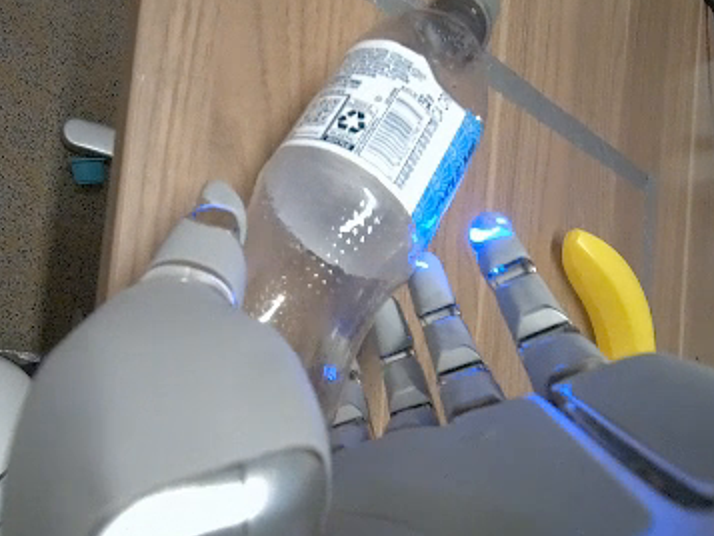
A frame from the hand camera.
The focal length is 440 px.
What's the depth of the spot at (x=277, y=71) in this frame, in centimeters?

About 20.2 cm

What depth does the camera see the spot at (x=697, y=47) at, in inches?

About 22.4 in

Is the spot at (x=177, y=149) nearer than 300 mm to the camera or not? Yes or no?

Yes

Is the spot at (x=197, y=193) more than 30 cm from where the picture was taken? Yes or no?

No

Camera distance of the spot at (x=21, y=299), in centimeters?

About 78.3 cm

